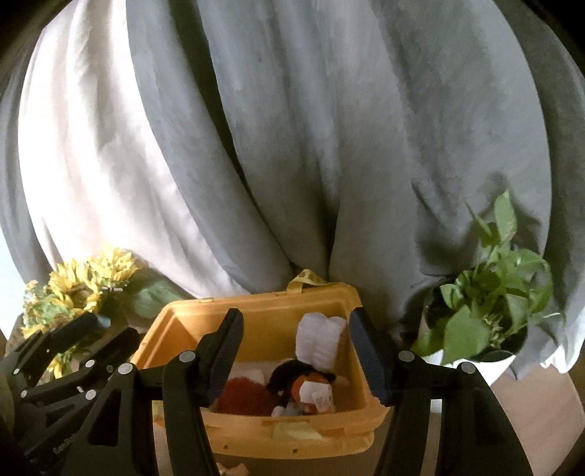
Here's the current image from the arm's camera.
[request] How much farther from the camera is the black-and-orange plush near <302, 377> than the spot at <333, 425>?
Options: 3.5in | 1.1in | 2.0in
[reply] 3.5in
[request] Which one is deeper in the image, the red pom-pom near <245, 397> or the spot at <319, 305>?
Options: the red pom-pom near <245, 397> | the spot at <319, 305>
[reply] the spot at <319, 305>
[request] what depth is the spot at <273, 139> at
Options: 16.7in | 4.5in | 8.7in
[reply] 8.7in
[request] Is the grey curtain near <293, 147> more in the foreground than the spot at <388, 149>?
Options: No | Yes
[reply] No
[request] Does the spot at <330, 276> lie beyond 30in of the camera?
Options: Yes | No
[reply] No
